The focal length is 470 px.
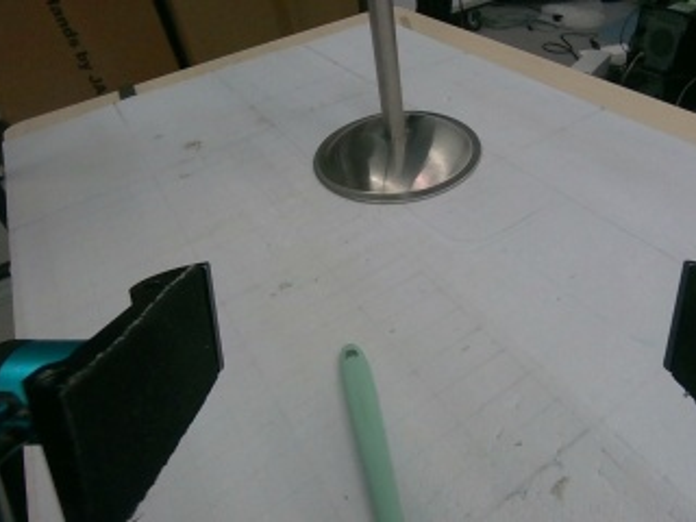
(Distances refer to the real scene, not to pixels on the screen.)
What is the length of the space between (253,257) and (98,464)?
289 mm

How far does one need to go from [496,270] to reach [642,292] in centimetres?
8.7

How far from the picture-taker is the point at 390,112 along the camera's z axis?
1.259ft

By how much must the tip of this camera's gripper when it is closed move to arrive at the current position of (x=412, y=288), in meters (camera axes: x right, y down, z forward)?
(0.022, 0.011, 0.189)

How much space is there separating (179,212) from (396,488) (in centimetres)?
28.8

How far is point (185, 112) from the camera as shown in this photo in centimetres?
54.4

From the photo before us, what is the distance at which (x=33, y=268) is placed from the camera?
0.378 meters

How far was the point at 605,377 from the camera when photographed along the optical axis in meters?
0.233

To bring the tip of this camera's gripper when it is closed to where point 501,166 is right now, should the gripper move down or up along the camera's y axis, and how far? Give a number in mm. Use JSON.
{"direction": "up", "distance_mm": 84}

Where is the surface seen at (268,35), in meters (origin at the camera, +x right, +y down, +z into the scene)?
(-0.313, -0.902, 1.922)

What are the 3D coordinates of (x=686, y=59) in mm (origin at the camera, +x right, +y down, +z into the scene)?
(1023, -610, 1330)

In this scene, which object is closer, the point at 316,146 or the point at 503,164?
the point at 503,164

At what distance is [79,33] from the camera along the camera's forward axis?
64.32 inches

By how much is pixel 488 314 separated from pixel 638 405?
91 millimetres

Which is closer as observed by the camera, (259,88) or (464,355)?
(464,355)

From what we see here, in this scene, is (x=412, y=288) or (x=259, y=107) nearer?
(x=412, y=288)

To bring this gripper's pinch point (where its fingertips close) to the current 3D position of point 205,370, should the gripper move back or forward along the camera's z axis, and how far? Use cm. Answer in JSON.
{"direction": "back", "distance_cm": 2.1}

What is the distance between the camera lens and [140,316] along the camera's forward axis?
73 mm

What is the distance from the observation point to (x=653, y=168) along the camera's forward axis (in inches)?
13.69

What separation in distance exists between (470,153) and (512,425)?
0.243 m

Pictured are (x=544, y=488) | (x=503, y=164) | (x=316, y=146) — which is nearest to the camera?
(x=544, y=488)

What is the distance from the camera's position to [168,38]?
5.846 ft

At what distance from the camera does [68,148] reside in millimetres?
520

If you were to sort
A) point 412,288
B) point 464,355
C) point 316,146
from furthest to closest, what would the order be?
point 316,146 → point 412,288 → point 464,355

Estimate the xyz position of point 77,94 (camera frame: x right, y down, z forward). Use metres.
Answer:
(-0.943, -0.584, 1.742)

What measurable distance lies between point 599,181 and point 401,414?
24.2cm

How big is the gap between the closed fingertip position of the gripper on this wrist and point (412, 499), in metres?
0.141
